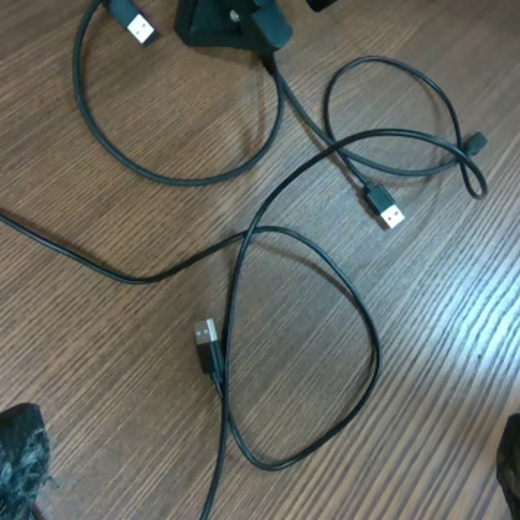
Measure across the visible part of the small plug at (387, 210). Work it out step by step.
Physical span ≈ 3.4 cm
Opposite edges: (368, 185), (398, 225)
Span in the image = sqrt((398 - 368)^2 + (225 - 185)^2) = 50 px
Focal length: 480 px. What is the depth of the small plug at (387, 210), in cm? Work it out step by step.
Distance from the camera = focal length * physical span / span in the image = 480 * 3.4 / 50 = 32.6 cm
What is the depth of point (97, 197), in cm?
26.2
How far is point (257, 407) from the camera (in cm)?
26.6
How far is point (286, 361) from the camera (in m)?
0.279
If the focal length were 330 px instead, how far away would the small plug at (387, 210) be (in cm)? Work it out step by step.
Distance from the camera = focal length * physical span / span in the image = 330 * 3.4 / 50 = 22.4 cm
